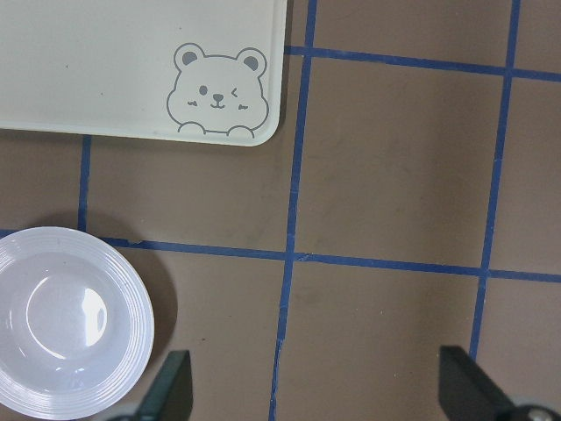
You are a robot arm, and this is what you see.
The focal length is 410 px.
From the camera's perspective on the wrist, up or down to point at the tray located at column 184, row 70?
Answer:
up
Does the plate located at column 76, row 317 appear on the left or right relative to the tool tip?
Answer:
left
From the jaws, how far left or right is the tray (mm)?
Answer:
left 124
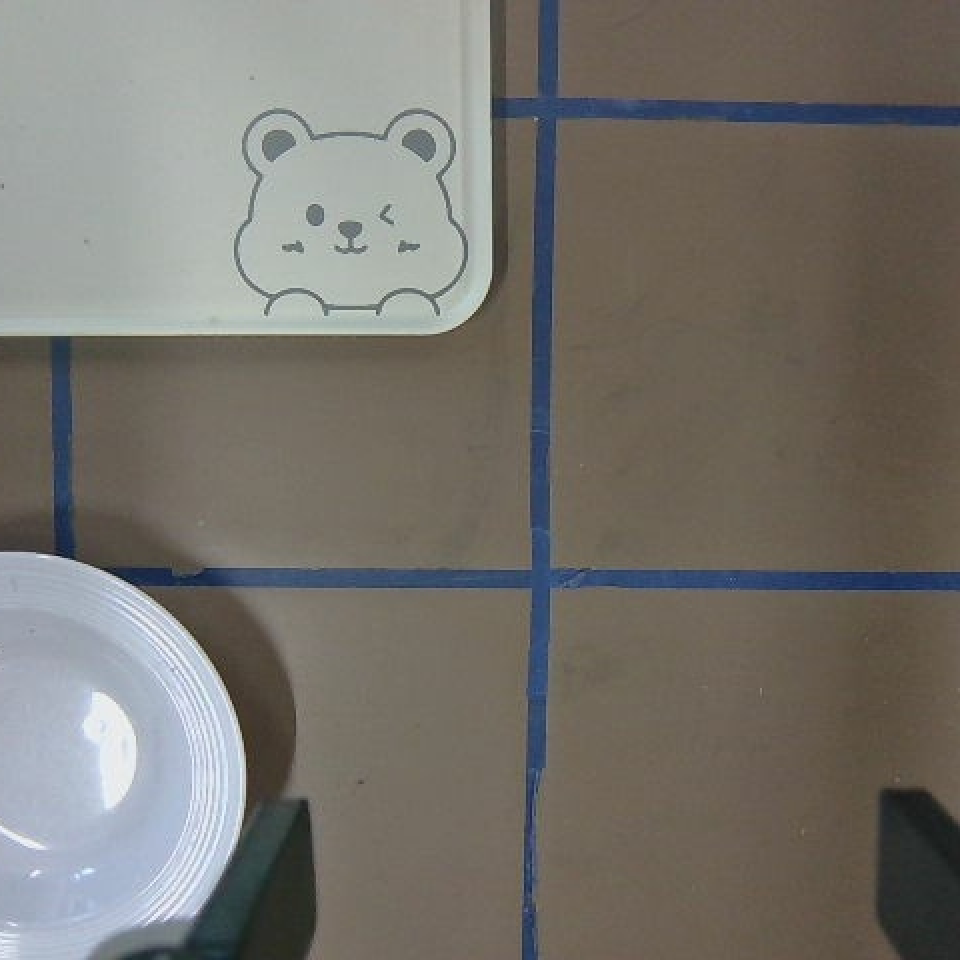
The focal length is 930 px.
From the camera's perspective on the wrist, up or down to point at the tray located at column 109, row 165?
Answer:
up
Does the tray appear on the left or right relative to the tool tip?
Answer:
left
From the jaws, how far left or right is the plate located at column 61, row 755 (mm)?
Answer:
left 251
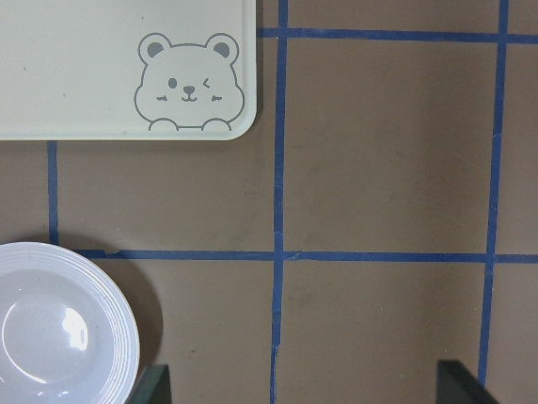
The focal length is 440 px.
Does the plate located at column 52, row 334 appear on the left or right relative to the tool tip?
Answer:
left
